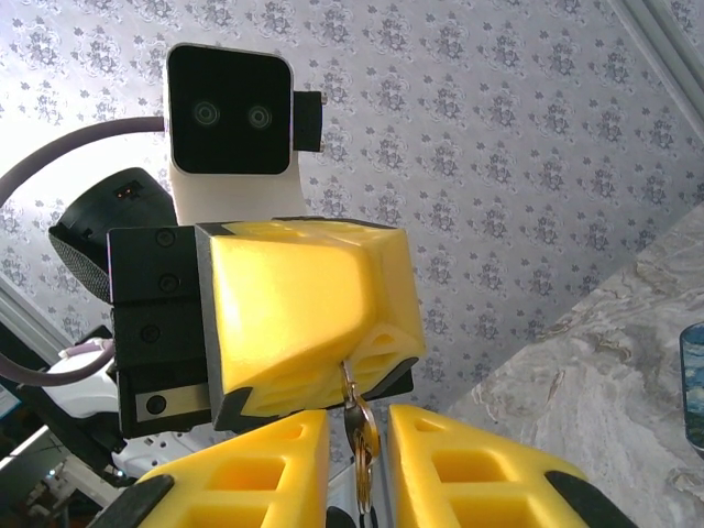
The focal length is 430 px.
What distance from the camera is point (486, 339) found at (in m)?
0.730

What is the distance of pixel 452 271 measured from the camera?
2.317 ft

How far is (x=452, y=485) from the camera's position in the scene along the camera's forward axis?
0.061m

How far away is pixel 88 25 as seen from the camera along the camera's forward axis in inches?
24.31

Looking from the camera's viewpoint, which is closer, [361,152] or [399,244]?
[399,244]

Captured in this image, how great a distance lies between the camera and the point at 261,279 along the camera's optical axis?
8.8 cm

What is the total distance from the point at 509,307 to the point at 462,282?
3.69 inches

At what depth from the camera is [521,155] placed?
67.6 cm

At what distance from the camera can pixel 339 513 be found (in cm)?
44.5

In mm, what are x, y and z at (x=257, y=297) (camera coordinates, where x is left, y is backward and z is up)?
(19, -87, -7)

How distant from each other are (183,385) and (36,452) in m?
0.457

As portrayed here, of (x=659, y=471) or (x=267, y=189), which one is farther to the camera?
(x=659, y=471)

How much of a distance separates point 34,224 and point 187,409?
0.685m

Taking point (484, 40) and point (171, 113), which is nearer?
point (171, 113)

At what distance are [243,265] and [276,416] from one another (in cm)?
5.3

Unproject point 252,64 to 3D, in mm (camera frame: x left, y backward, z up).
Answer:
(35, -149, 70)

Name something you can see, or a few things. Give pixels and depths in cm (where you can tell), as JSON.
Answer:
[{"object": "key", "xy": [359, 435], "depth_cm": 9.1}, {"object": "blue box", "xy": [693, 385]}]

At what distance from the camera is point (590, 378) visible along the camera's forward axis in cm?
51.4
